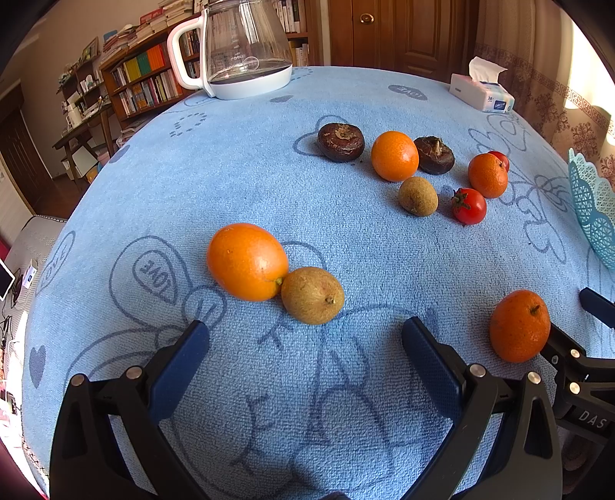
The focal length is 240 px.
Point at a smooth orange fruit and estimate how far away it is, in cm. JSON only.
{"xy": [246, 261], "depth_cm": 10.0}
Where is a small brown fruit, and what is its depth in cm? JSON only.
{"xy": [312, 295], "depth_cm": 9.7}
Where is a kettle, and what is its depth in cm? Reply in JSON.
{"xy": [246, 59], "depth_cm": 25.8}
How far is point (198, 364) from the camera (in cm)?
9.1
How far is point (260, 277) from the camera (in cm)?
10.2
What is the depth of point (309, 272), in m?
0.104
